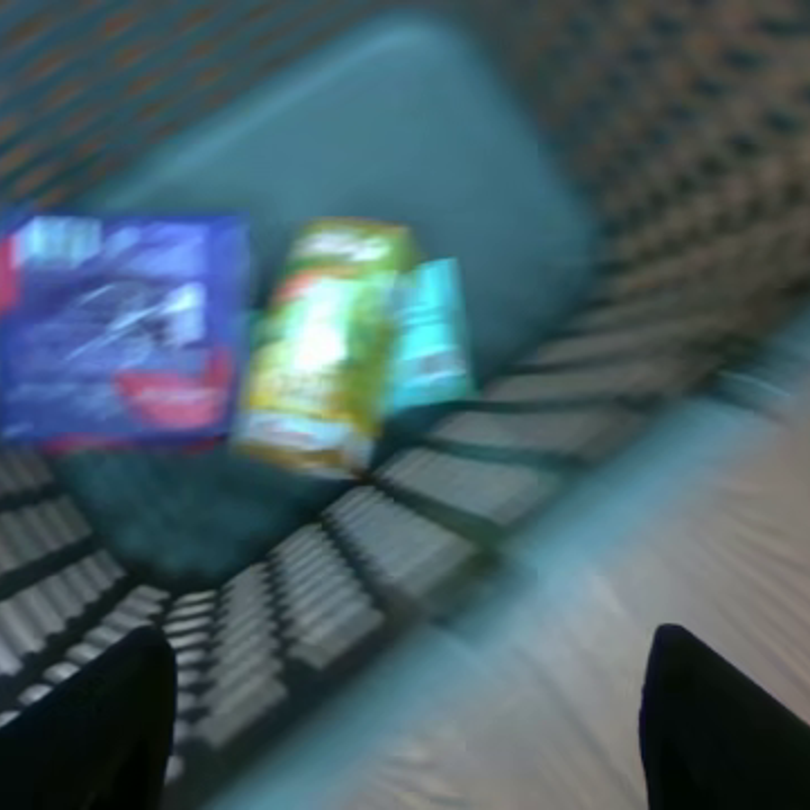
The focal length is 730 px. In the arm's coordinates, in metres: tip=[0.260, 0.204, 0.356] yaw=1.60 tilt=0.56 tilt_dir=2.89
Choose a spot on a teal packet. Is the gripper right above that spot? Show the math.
Teal packet: at (430, 381)
Spot straight below the gripper: (293, 511)
Error right in the picture ≈ 0.076 m
Error up in the picture ≈ 0.076 m
Picture right, in the arm's axes = (cos(yaw), sin(yaw)) = (cos(1.60), sin(1.60)) = (-0.029, 1.000)
Picture up, in the arm's axes = (-sin(yaw), cos(yaw)) = (-1.000, -0.029)
Move = error right * picture right + error up * picture up = 0.076 * (-0.029, 1.000) + 0.076 * (-1.000, -0.029) = (-0.078, 0.074) m
Goal = tip + move = (0.260, 0.204) + (-0.078, 0.074) = (0.182, 0.278) m
Distance to move = sqrt((-0.078)^2 + 0.074^2) = 0.108 m
Lined up (within 0.02 m)? 0.108 >= 0.02, so no
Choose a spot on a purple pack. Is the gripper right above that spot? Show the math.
Purple pack: at (111, 289)
Spot straight below the gripper: (293, 511)
Error right in the picture ≈ -0.096 m
Error up in the picture ≈ 0.114 m
Picture right, in the arm's axes = (cos(yaw), sin(yaw)) = (cos(1.60), sin(1.60)) = (-0.029, 1.000)
Picture up, in the arm's axes = (-sin(yaw), cos(yaw)) = (-1.000, -0.029)
Move = error right * picture right + error up * picture up = -0.096 * (-0.029, 1.000) + 0.114 * (-1.000, -0.029) = (-0.111, -0.099) m
Goal = tip + move = (0.260, 0.204) + (-0.111, -0.099) = (0.149, 0.105) m
Distance to move = sqrt((-0.111)^2 + (-0.099)^2) = 0.149 m
Lined up (within 0.02 m)? 0.149 >= 0.02, so no
